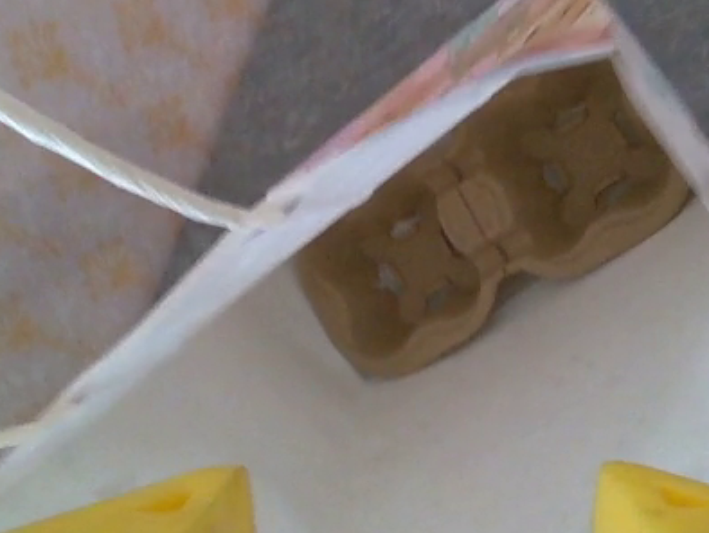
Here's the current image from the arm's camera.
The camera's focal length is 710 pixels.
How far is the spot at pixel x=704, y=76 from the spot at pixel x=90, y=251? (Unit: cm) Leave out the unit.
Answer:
50.9
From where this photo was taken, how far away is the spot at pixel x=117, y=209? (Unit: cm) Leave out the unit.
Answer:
64.7
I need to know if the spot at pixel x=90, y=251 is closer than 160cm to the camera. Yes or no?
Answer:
yes
